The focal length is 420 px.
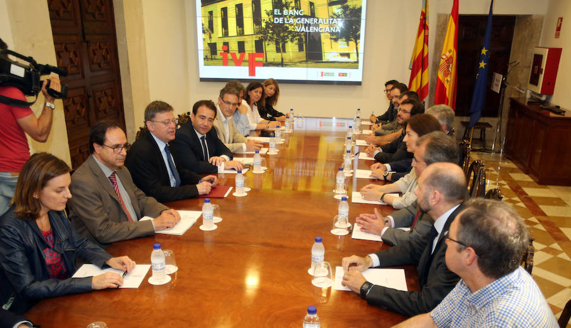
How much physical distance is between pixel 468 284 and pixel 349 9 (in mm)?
7191

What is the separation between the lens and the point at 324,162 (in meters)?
4.21

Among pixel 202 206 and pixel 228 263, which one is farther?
pixel 202 206

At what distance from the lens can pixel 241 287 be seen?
6.61 ft

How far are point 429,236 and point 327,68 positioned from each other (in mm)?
6396

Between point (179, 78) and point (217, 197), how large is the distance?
5613mm

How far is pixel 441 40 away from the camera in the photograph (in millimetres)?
7926

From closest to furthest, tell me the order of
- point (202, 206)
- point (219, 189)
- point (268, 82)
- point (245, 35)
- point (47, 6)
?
point (202, 206) → point (219, 189) → point (47, 6) → point (268, 82) → point (245, 35)

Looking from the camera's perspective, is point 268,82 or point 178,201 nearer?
point 178,201

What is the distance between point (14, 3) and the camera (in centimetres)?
376

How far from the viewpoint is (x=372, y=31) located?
26.3ft

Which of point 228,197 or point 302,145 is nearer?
point 228,197

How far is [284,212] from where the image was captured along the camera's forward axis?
2.91 m

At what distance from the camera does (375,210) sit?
2752 millimetres

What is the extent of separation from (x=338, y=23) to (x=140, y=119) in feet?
13.4

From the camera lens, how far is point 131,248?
2387mm

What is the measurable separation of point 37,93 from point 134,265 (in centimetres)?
172

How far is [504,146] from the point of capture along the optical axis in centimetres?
790

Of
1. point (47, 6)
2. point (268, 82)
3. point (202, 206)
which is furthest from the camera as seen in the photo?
point (268, 82)

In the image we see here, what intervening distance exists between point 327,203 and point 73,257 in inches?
66.7

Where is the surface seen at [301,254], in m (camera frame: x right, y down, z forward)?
(0.09, 0.51, 2.34)

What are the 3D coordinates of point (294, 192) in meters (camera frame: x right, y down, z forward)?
(0.07, 0.23, 3.31)

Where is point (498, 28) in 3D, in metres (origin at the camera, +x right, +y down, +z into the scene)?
(4.30, -2.73, 8.40)
